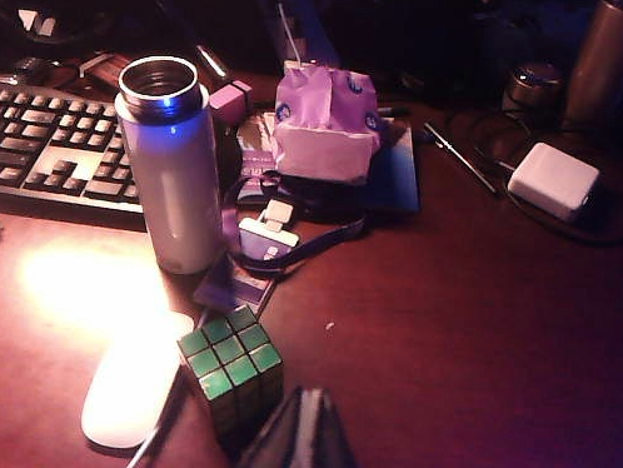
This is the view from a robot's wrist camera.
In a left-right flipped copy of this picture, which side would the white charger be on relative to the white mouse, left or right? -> left
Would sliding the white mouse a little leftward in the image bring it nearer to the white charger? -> no
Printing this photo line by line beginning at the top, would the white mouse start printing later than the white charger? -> yes
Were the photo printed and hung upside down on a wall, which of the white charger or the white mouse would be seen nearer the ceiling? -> the white mouse
